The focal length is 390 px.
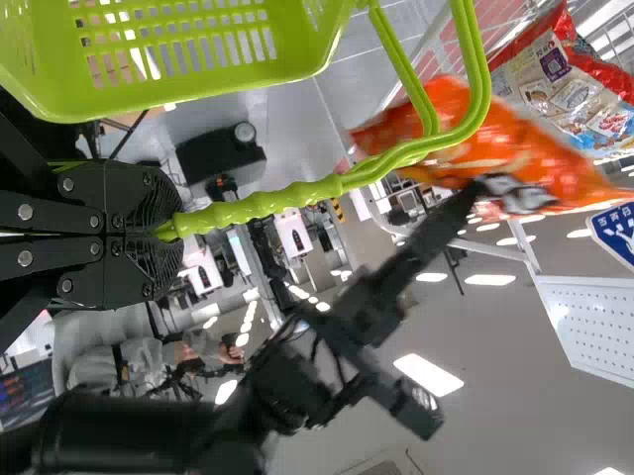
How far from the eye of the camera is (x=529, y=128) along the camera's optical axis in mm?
284

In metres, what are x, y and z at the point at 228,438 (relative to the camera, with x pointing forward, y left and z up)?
(0.329, 0.075, -0.175)

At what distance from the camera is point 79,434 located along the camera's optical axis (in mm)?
337

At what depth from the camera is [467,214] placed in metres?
0.330

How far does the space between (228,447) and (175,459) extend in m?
0.051

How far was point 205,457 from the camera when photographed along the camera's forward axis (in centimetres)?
32.7

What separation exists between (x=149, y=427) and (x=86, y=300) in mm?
260

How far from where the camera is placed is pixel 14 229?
11.7 centimetres

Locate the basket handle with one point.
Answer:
(288, 201)

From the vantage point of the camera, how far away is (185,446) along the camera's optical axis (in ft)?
1.109

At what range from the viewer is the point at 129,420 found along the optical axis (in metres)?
0.349

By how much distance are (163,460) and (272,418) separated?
101 mm

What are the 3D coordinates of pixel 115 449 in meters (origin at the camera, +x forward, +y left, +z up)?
(0.336, 0.175, -0.189)

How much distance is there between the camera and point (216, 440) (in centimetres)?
32.9

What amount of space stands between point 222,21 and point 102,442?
1.224ft
